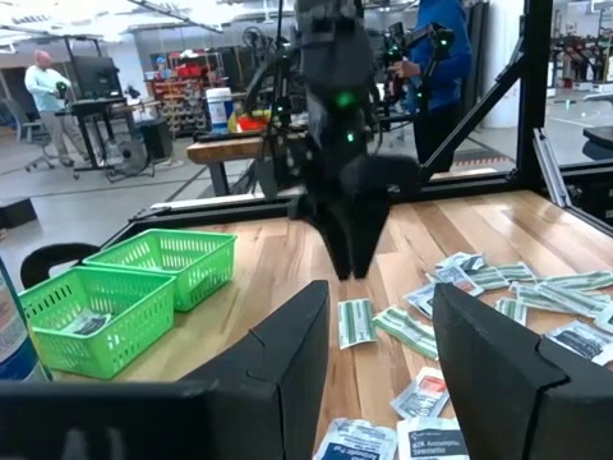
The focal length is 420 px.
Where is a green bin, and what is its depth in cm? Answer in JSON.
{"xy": [208, 260], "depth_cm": 49.4}
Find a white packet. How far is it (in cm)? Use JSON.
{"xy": [355, 440], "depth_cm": 29.2}
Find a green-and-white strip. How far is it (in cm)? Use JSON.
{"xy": [355, 327], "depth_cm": 41.9}
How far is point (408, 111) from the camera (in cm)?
209.8
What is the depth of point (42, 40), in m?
4.334
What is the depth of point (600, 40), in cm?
418.5
